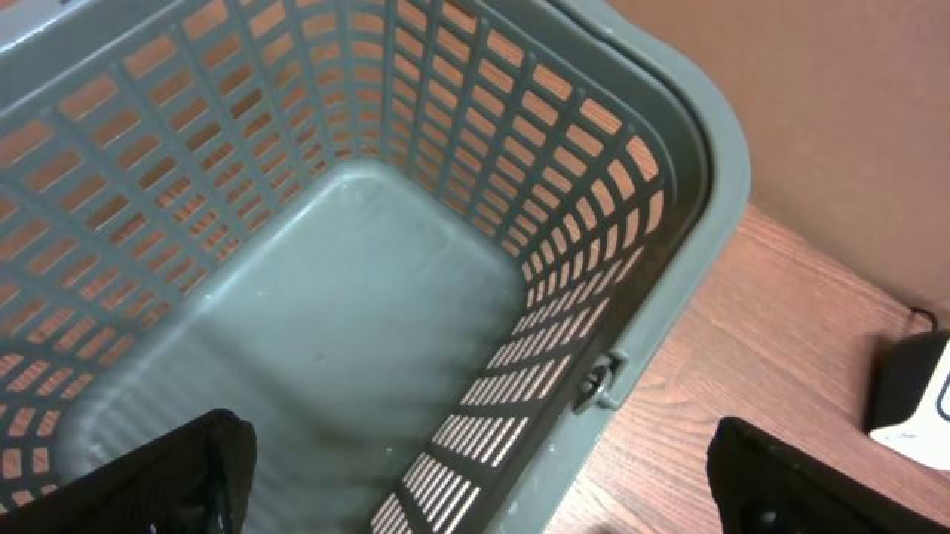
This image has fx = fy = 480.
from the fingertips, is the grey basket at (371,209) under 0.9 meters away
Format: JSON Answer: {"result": true}
